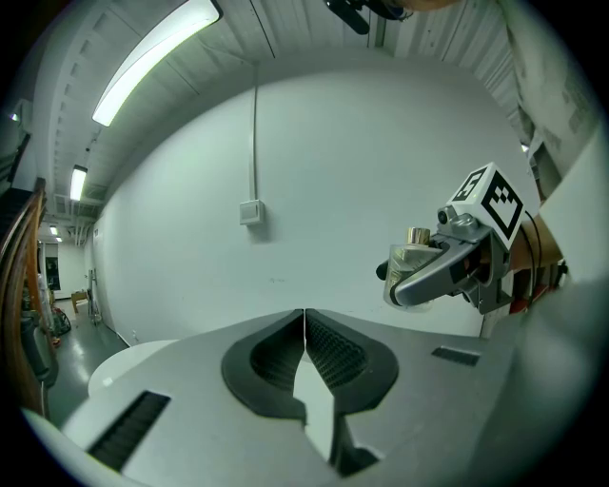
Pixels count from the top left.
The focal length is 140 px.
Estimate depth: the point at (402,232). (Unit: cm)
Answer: roughly 45.7 cm
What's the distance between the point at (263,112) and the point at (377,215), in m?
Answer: roughly 0.748 m
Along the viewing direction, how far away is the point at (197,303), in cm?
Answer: roughly 61.3 cm
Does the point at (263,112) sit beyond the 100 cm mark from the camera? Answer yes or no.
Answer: no
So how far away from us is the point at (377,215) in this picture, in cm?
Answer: roughly 47.5 cm
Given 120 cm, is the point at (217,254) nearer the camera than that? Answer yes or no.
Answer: yes
